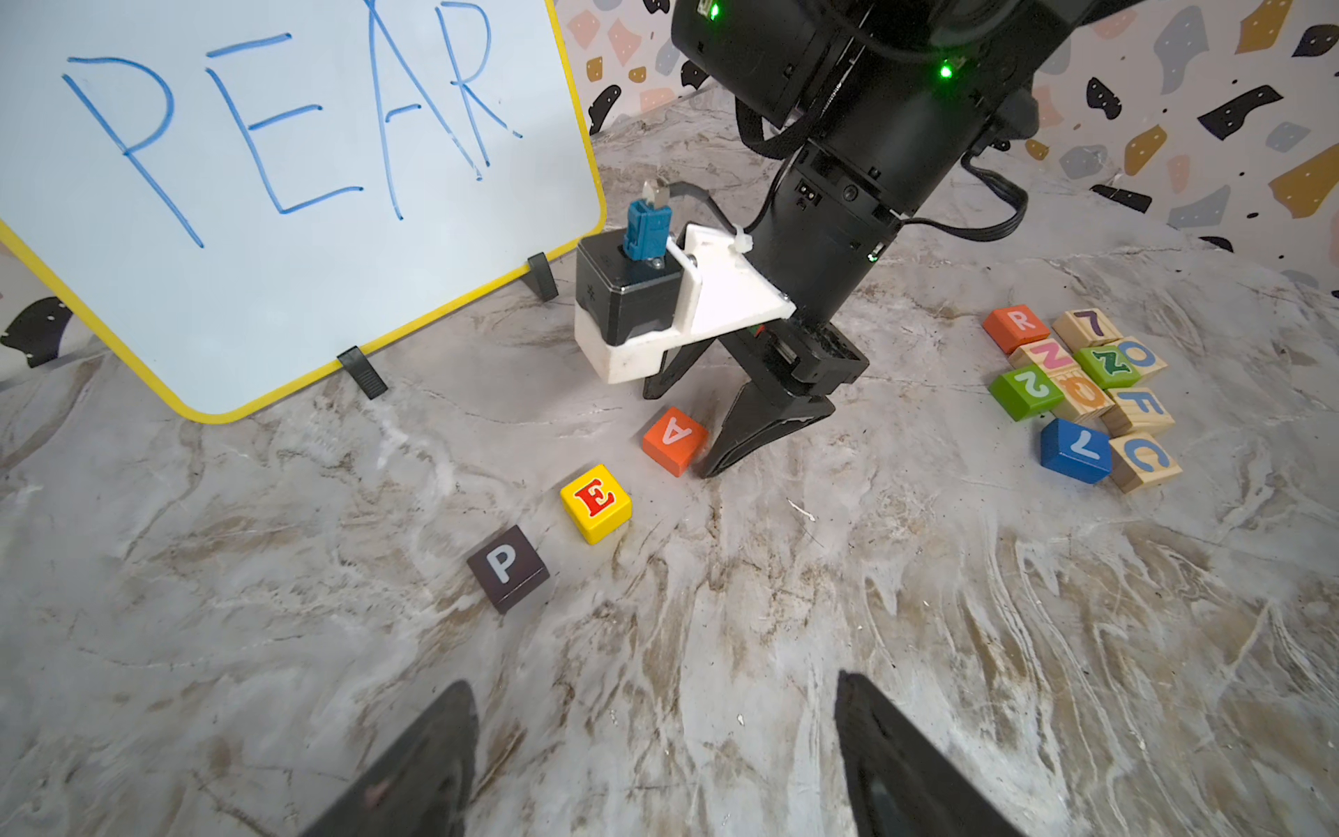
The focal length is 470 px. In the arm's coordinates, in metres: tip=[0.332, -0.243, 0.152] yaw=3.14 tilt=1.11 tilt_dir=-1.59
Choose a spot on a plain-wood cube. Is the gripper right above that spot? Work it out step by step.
Plain-wood cube: at (1137, 413)
Going straight down, the gripper lands at: (651, 758)
Error right in the picture ≈ 0.315 m
Error up in the picture ≈ 0.174 m
Picture right, in the arm's axes = (cos(yaw), sin(yaw)) = (cos(3.14), sin(3.14)) = (-1.000, 0.002)
Picture up, in the arm's axes = (-sin(yaw), cos(yaw)) = (-0.002, -1.000)
Move = error right · picture right + error up · picture up = 0.315 · (-1.000, 0.002) + 0.174 · (-0.002, -1.000) = (-0.315, -0.173) m
Target = tip + move = (0.332, -0.243) + (-0.315, -0.173) = (0.017, -0.416) m
Length of the move = √((-0.315)² + (-0.173)²) = 0.359 m
Lined up (within 0.02 m)? 0.359 ≥ 0.02, so no
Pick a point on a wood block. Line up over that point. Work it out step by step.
Wood block: at (1141, 463)
Going straight down, the gripper lands at: (651, 758)
Error right in the picture ≈ 0.297 m
Error up in the picture ≈ 0.138 m
Picture right, in the arm's axes = (cos(yaw), sin(yaw)) = (cos(3.14), sin(3.14)) = (-1.000, 0.002)
Picture up, in the arm's axes = (-sin(yaw), cos(yaw)) = (-0.002, -1.000)
Move = error right · picture right + error up · picture up = 0.297 · (-1.000, 0.002) + 0.138 · (-0.002, -1.000) = (-0.297, -0.137) m
Target = tip + move = (0.332, -0.243) + (-0.297, -0.137) = (0.035, -0.380) m
Length of the move = √((-0.297)² + (-0.137)²) = 0.327 m
Lined up before moving (within 0.02 m)? 0.327 ≥ 0.02, so no
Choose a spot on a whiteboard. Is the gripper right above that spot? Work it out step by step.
Whiteboard: at (281, 176)
Going straight down, the gripper lands at: (651, 758)
Error right in the picture ≈ -0.202 m
Error up in the picture ≈ 0.240 m
Picture right, in the arm's axes = (cos(yaw), sin(yaw)) = (cos(3.14), sin(3.14)) = (-1.000, 0.002)
Picture up, in the arm's axes = (-sin(yaw), cos(yaw)) = (-0.002, -1.000)
Move = error right · picture right + error up · picture up = -0.202 · (-1.000, 0.002) + 0.240 · (-0.002, -1.000) = (0.202, -0.240) m
Target = tip + move = (0.332, -0.243) + (0.202, -0.240) = (0.534, -0.483) m
Length of the move = √(0.202² + (-0.240)²) = 0.314 m
Lined up (within 0.02 m)? 0.314 ≥ 0.02, so no
